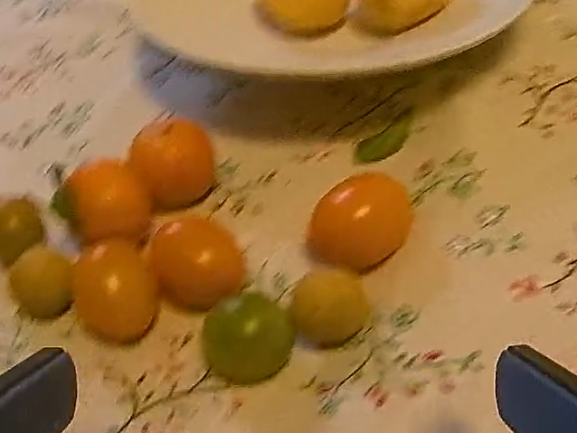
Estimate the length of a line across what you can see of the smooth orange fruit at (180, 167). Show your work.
True span ~ 3.7 cm
Endpoints: (151, 123), (201, 198)
Apparent span = sqrt((201 - 151)**2 + (198 - 123)**2) = 90 px
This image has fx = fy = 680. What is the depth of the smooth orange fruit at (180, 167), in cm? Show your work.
Distance = focal length * true span / apparent span = 680 * 3.7 / 90 = 28.0 cm
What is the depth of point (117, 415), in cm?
21.3
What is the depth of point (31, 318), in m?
0.245
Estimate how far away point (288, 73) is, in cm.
26.3
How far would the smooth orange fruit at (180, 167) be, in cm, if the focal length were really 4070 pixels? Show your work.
Distance = focal length * true span / apparent span = 4070 * 3.7 / 90 = 167.3 cm
